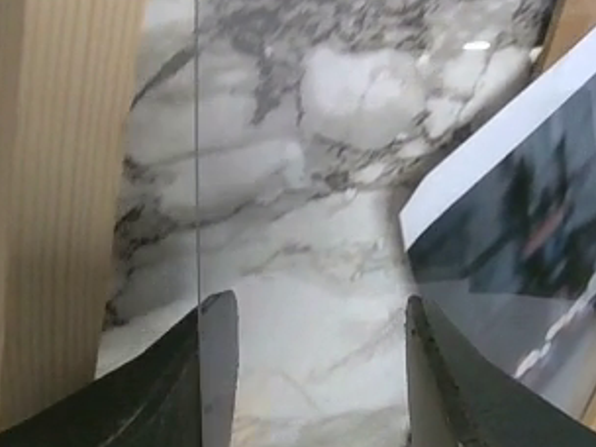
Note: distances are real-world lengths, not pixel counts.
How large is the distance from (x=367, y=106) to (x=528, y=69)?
0.06 m

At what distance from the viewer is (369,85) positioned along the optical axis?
159 mm

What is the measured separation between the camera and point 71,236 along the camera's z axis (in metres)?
0.11

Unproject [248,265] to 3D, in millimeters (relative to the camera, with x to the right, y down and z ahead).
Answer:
(-10, 9, 164)

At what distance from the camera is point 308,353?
0.20 metres

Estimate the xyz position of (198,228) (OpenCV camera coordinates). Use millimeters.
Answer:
(-19, 1, 148)

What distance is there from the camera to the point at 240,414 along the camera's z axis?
7.52 inches

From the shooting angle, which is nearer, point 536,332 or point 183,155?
point 183,155

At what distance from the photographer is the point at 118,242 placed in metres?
0.14

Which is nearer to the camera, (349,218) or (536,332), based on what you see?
(349,218)

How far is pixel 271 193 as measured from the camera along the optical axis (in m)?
0.16

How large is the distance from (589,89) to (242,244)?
4.58 inches

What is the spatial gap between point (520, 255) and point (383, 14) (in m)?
0.12

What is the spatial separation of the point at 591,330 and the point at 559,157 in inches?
5.52

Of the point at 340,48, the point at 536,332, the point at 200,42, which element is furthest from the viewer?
the point at 536,332

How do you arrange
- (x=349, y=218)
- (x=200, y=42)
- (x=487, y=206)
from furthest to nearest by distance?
(x=487, y=206) > (x=349, y=218) > (x=200, y=42)

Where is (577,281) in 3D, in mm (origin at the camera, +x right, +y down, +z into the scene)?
(107, 22, 288)

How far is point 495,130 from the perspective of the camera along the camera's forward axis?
19.3 cm

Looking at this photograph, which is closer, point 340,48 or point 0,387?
point 0,387

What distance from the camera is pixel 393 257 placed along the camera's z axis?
19.9 centimetres

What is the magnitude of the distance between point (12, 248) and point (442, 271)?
0.433 ft

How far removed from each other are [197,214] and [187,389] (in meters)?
0.05

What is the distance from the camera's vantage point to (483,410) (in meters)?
0.09
